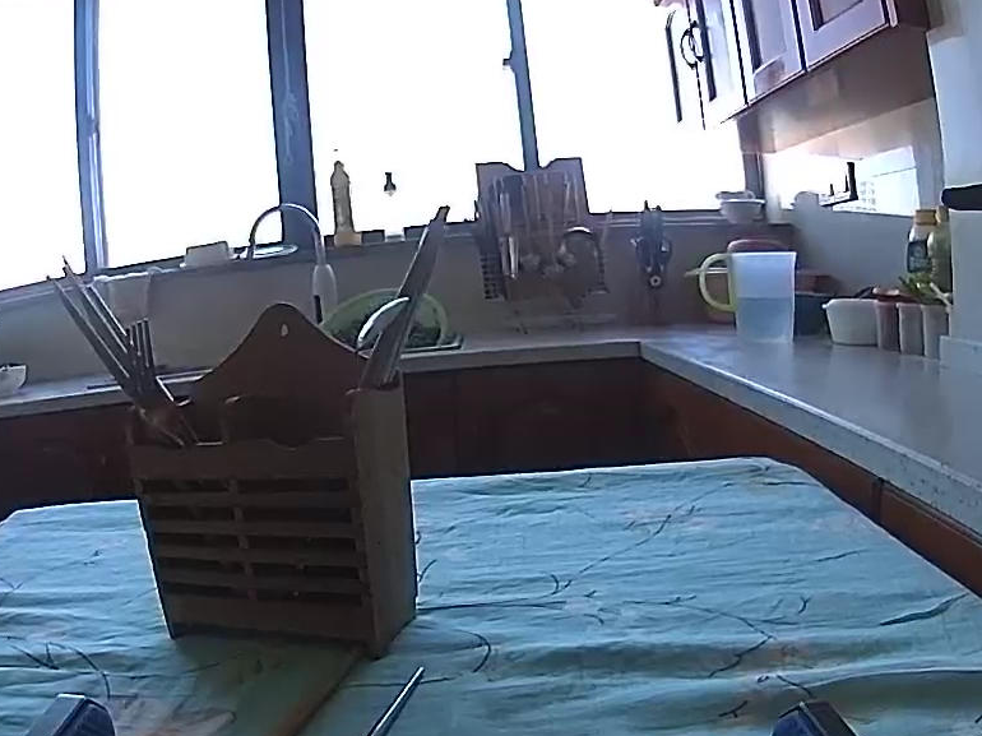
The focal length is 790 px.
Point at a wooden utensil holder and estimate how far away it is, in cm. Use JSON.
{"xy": [282, 523], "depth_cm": 40.2}
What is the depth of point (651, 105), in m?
1.975
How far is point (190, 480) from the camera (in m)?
0.414
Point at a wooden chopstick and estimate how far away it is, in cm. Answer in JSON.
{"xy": [296, 718], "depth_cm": 33.8}
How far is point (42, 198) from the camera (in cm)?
212.1
